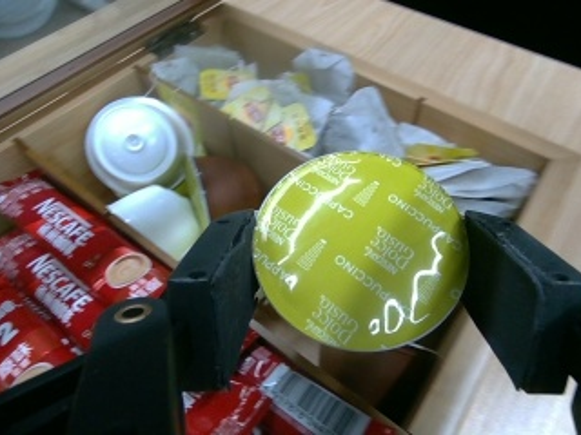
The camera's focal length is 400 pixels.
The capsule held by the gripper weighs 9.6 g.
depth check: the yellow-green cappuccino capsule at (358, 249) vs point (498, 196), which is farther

point (498, 196)

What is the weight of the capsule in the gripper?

9.6 g

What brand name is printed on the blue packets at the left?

The packets are red, and they say Nescafé.

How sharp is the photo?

It is somewhat soft and grainy, though the larger printed words can still be read.

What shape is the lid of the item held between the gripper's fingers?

Round

